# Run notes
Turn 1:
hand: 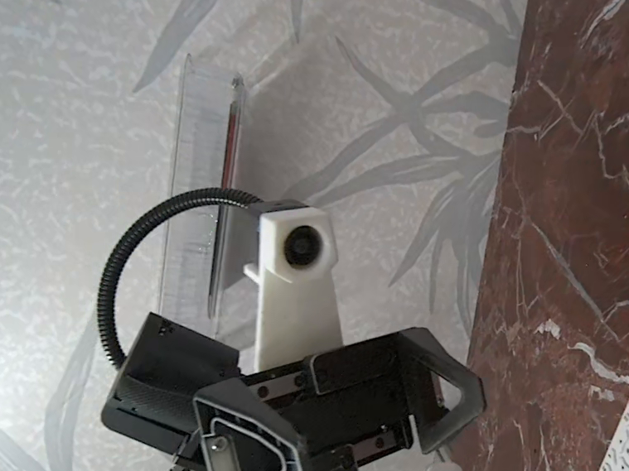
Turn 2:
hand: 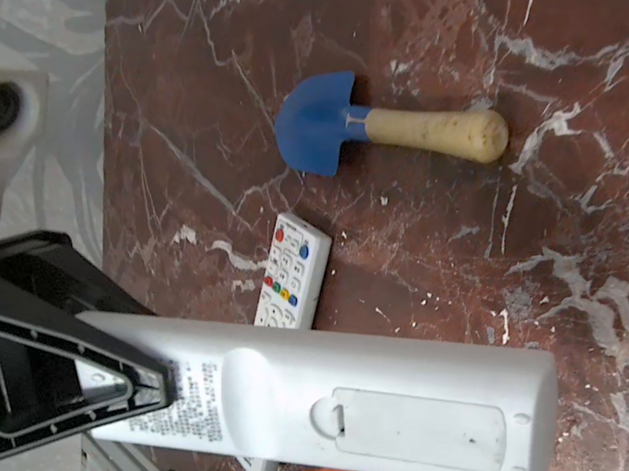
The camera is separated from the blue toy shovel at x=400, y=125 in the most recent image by 31.0 cm.
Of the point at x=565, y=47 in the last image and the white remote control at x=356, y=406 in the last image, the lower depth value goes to the white remote control at x=356, y=406 in the last image.
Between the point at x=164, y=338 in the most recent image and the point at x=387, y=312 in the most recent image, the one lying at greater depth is the point at x=387, y=312 in the most recent image.
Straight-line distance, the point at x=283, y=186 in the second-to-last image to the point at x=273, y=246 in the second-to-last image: 49.1 cm.
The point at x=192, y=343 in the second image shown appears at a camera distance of 21.3 cm.
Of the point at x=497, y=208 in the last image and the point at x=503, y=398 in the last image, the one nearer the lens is the point at x=503, y=398 in the last image.
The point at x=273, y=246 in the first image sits 28.7 cm from the camera.
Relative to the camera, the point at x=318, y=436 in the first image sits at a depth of 29.5 cm.
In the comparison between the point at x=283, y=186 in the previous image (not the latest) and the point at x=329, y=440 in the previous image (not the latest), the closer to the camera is the point at x=329, y=440 in the previous image (not the latest).
